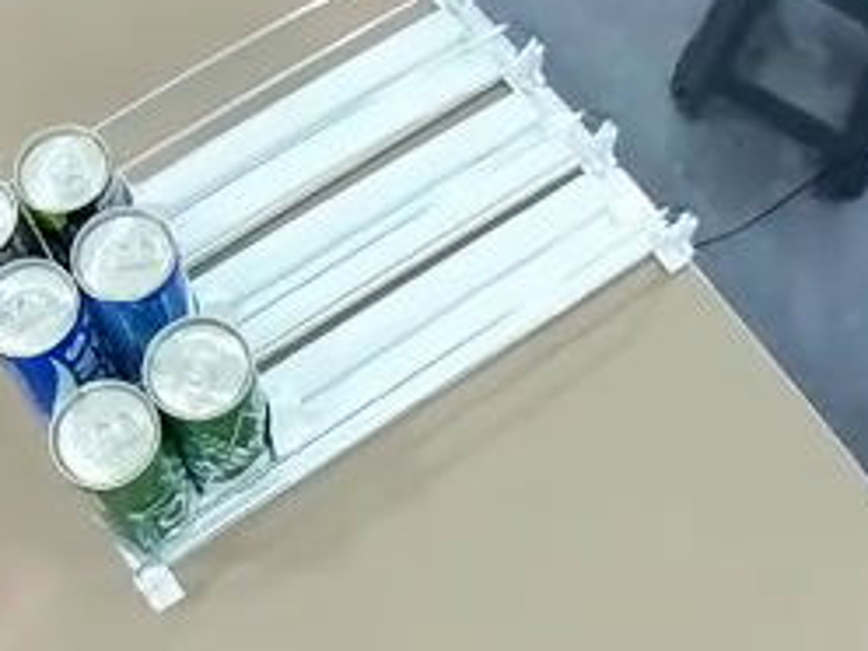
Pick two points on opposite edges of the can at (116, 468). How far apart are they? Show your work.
Physical size ≈ 4.5 cm
Edges: (88, 495), (160, 428)
Apparent size = √((160 − 88)² + (495 − 428)²) = 98 px
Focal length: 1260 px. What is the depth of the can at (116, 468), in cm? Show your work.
Depth = focal length × physical size ÷ apparent size = 1260 × 4.5 ÷ 98 = 57.9 cm
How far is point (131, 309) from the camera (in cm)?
59.4
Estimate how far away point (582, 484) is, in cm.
70.4
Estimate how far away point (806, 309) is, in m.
1.736
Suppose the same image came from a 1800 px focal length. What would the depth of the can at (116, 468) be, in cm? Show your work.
Depth = focal length × physical size ÷ apparent size = 1800 × 4.5 ÷ 98 = 82.7 cm
